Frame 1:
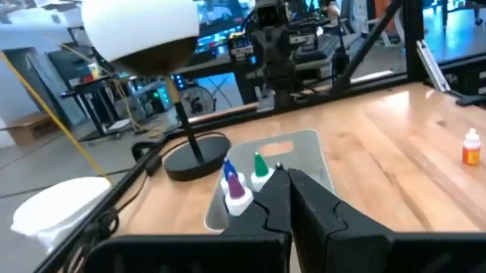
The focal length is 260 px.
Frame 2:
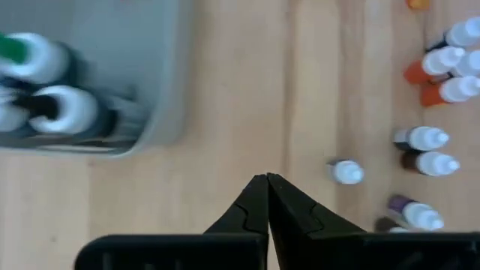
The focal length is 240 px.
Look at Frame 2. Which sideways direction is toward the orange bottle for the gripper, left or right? right
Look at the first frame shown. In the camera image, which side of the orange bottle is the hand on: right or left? left
